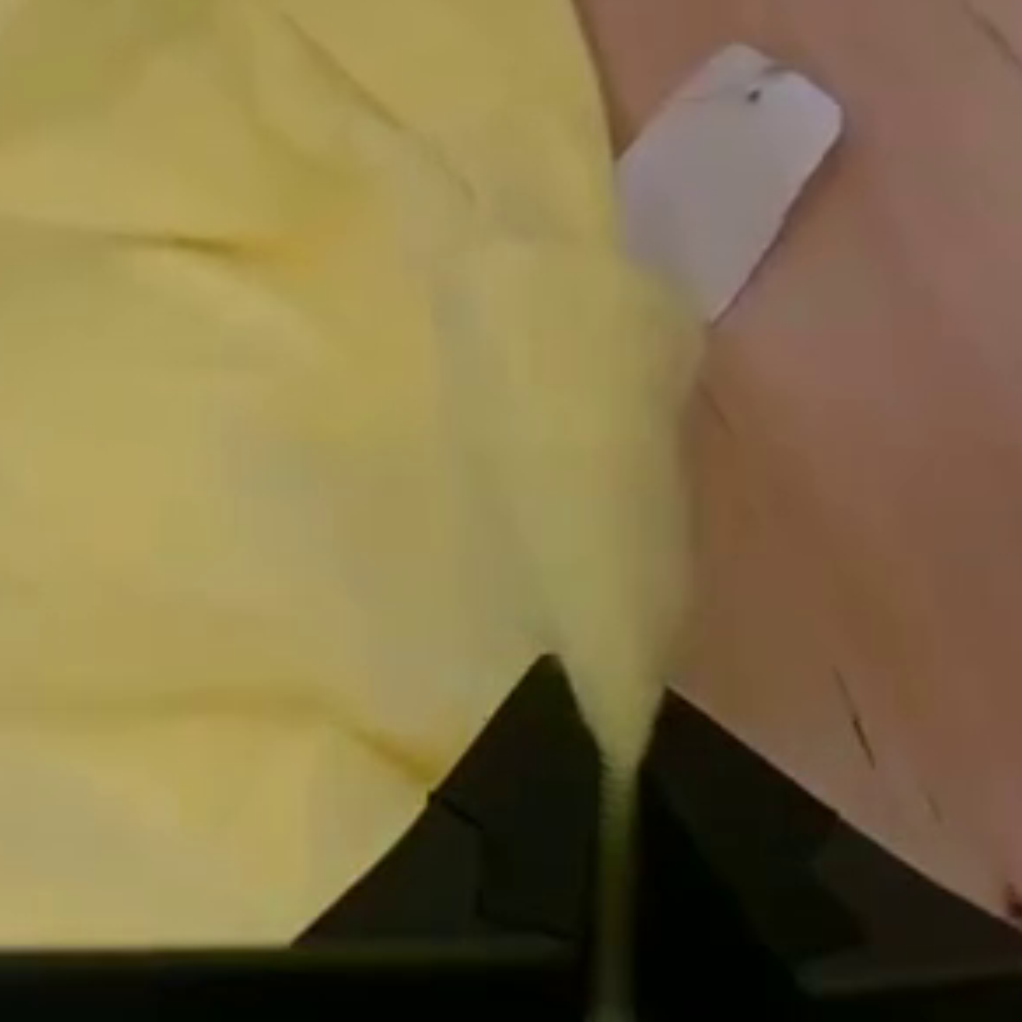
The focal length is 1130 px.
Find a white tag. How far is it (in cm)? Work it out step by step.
Location: (733, 162)
Edge pixels: (651, 119), (786, 220)
Size in the image = √((786 - 651)² + (220 - 119)²) = 169 px
Physical size ≈ 3.4 cm
Depth = focal length × physical size / size in the image = 1130 × 3.4 / 169 = 22.7 cm
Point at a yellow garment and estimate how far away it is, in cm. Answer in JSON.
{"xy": [71, 376], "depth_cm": 21.4}
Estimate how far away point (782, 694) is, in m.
0.217
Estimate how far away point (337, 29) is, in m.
0.215
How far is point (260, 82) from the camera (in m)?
0.216
